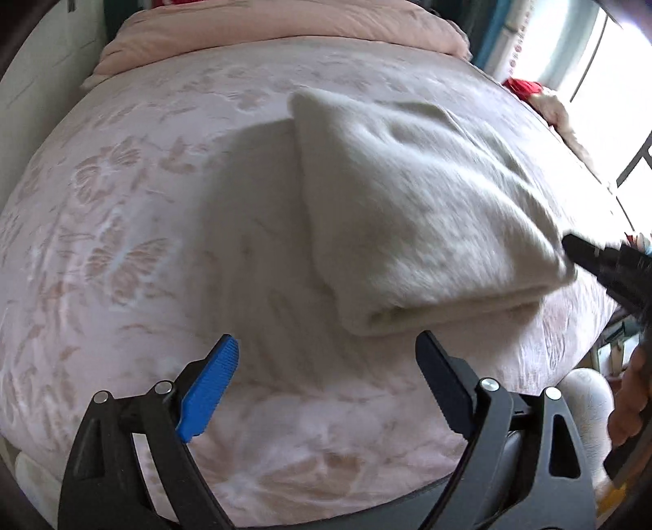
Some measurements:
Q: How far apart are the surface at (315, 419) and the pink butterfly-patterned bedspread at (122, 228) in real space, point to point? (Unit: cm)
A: 22.5 cm
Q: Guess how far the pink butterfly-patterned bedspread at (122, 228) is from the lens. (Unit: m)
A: 0.176 m
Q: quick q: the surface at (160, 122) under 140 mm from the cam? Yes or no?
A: no
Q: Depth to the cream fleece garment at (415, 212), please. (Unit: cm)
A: 13.6 cm
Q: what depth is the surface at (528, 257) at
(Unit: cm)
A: 14.7 cm
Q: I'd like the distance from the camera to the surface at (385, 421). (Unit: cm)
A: 12.9 cm
